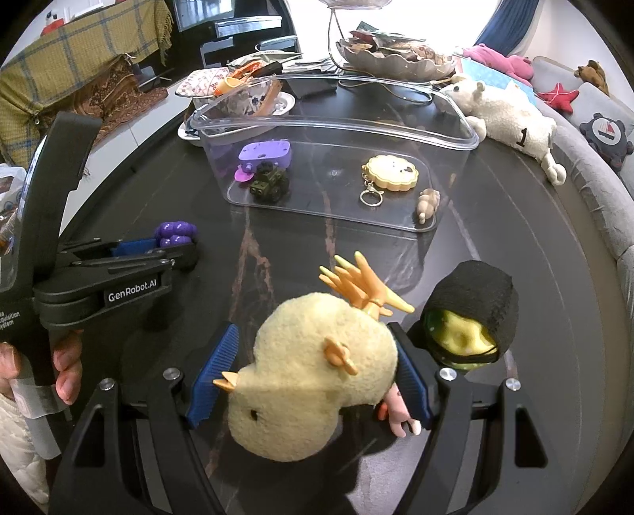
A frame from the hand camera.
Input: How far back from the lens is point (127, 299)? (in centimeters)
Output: Maybe 9.4 cm.
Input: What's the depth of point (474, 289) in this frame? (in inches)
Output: It's about 4.1 in away.
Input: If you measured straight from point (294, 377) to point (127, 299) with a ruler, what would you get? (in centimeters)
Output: Straight line: 8.9 cm.
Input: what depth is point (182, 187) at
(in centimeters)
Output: Approximately 26.8 cm.
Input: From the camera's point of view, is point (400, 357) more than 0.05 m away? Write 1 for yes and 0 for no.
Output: 1
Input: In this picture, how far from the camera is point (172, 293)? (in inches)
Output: 7.1 in or so.
